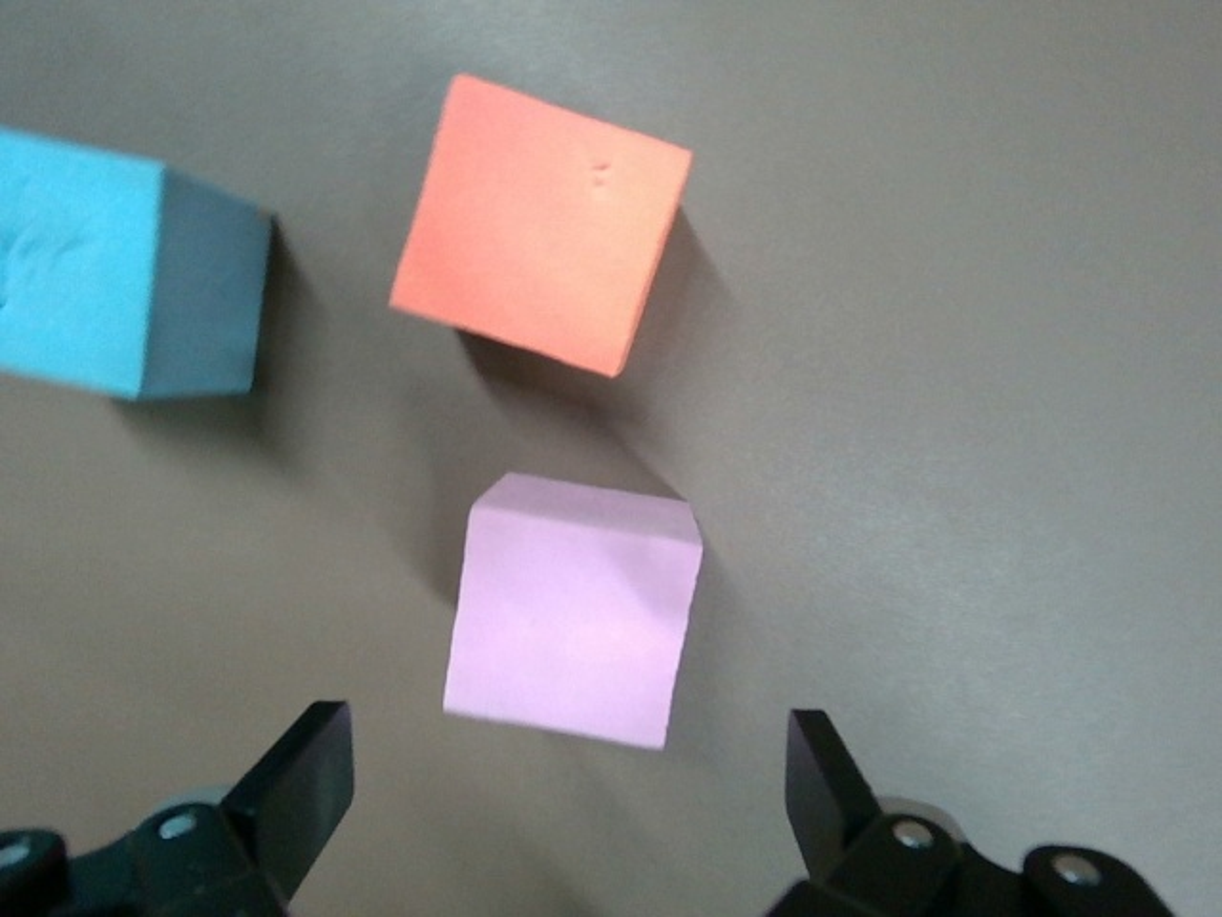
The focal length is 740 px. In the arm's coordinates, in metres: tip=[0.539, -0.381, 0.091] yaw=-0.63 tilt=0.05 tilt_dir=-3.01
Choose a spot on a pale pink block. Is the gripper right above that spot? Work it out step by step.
Pale pink block: pixel (575, 610)
Where the gripper would land: (584, 677)
Error right in the image ≈ -0.003 m
Error up in the image ≈ 0.019 m
Image right, in the arm's axes = (cos(yaw), sin(yaw)) = (cos(-0.63), sin(-0.63)) = (0.808, -0.589)
Image up, in the arm's axes = (-sin(yaw), cos(yaw)) = (0.589, 0.808)
Move = error right * image right + error up * image up = -0.003 * (0.808, -0.589) + 0.019 * (0.589, 0.808) = (0.009, 0.017) m
Goal = tip + move = (0.539, -0.381) + (0.009, 0.017) = (0.548, -0.364) m
Length of the move = sqrt(0.009^2 + 0.017^2) = 0.019 m
Lined up (within 0.02 m)? 0.019 < 0.02, so yes
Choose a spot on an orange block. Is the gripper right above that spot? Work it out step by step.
Orange block: pixel (539, 222)
Where the gripper would land: (584, 677)
Error right in the image ≈ -0.008 m
Error up in the image ≈ 0.120 m
Image right, in the arm's axes = (cos(yaw), sin(yaw)) = (cos(-0.63), sin(-0.63)) = (0.808, -0.589)
Image up, in the arm's axes = (-sin(yaw), cos(yaw)) = (0.589, 0.808)
Move = error right * image right + error up * image up = -0.008 * (0.808, -0.589) + 0.120 * (0.589, 0.808) = (0.064, 0.102) m
Goal = tip + move = (0.539, -0.381) + (0.064, 0.102) = (0.603, -0.279) m
Length of the move = sqrt(0.064^2 + 0.102^2) = 0.120 m
Lined up (within 0.02 m)? 0.120 >= 0.02, so no
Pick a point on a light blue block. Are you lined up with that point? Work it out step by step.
Light blue block: pixel (117, 266)
Where the gripper would land: (584, 677)
Error right in the image ≈ -0.122 m
Error up in the image ≈ 0.113 m
Image right, in the arm's axes = (cos(yaw), sin(yaw)) = (cos(-0.63), sin(-0.63)) = (0.808, -0.589)
Image up, in the arm's axes = (-sin(yaw), cos(yaw)) = (0.589, 0.808)
Move = error right * image right + error up * image up = -0.122 * (0.808, -0.589) + 0.113 * (0.589, 0.808) = (-0.032, 0.163) m
Goal = tip + move = (0.539, -0.381) + (-0.032, 0.163) = (0.507, -0.218) m
Length of the move = sqrt((-0.032)^2 + 0.163^2) = 0.166 m
Lined up (within 0.02 m)? 0.166 >= 0.02, so no
